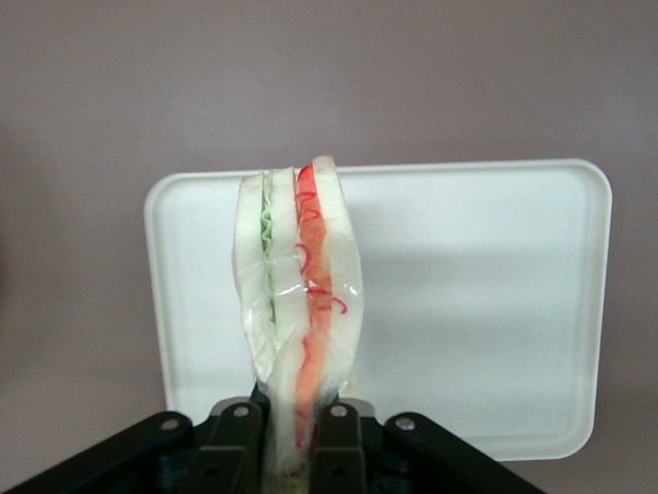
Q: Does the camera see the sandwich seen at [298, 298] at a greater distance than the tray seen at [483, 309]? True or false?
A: false
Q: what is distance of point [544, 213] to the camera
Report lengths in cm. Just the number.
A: 33.3
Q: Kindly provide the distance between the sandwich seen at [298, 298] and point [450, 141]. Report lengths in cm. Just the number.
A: 23.6
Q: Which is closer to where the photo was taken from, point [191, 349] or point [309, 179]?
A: point [309, 179]
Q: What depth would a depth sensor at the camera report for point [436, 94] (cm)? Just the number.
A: 31.9
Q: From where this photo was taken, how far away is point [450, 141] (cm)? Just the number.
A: 32.4
